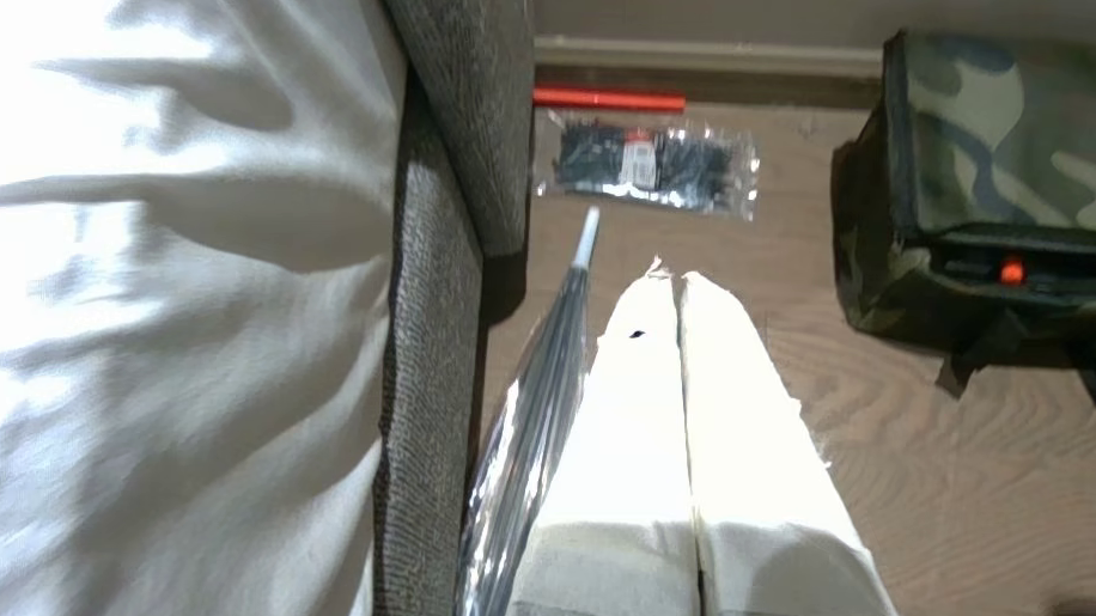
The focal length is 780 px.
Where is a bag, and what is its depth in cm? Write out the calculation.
Pixel: (1070, 185)
Edges: (1057, 342), (1092, 45)
Size in the image = √((1092 − 1057)² + (342 − 45)²) = 299 px
True size ≈ 24.7 cm
Distance from the camera = focal length × true size ÷ size in the image = 780 × 24.7 ÷ 299 = 64.4 cm
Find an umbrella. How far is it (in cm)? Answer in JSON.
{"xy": [533, 421], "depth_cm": 69.6}
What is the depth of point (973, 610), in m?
0.660
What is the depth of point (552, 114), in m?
0.828
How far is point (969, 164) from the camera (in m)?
0.609
